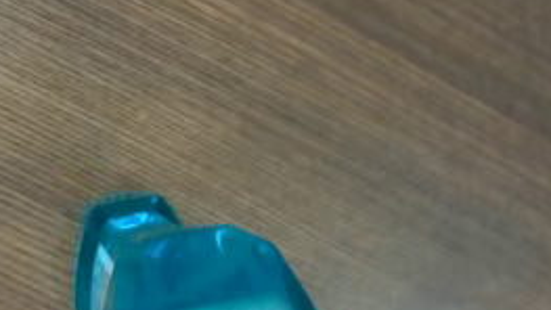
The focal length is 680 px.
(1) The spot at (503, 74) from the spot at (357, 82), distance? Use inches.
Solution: Roughly 2.2 inches.
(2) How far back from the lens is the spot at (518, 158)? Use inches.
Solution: Roughly 10.5 inches.
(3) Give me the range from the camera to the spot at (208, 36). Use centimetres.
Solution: Roughly 22.9 centimetres.
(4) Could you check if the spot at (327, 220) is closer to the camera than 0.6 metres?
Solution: Yes.
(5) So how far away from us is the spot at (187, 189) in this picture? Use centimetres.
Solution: Roughly 22.6 centimetres.
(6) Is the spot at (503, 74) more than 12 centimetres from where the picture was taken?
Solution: Yes.
